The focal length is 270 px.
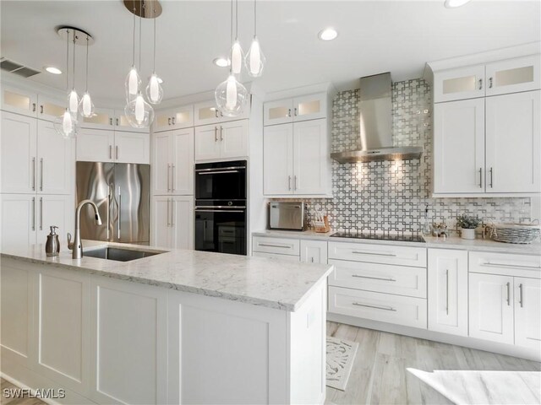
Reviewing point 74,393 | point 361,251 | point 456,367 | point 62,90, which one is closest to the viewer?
point 74,393

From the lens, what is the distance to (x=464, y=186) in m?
2.53

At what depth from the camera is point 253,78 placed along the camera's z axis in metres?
2.98

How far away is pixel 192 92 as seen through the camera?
10.9 feet

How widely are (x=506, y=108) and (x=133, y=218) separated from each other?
4.35 meters

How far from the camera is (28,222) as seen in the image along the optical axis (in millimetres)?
3006

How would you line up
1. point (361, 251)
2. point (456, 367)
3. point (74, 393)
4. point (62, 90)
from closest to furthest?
point (74, 393) < point (456, 367) < point (361, 251) < point (62, 90)

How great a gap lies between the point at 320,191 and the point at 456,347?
6.37ft

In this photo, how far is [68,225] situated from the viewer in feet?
11.1

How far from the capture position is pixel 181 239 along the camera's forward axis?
3490mm

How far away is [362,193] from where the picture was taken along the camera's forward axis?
3.24 meters

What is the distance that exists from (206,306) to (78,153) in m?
3.37

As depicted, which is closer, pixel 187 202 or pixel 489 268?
pixel 489 268

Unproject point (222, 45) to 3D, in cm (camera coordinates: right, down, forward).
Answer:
(-42, -137, 233)

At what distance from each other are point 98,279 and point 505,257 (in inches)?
118

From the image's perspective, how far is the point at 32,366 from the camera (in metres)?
1.77

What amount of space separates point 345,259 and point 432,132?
163 centimetres

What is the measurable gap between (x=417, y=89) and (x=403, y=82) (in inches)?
7.1

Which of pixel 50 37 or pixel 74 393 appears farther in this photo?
pixel 50 37

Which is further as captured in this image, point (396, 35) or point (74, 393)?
point (396, 35)

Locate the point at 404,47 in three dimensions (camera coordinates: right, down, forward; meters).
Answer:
(1.19, -1.38, 2.36)

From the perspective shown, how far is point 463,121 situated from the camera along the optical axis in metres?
2.53

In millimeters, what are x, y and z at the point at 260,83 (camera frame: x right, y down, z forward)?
(-112, -1379, 3061)
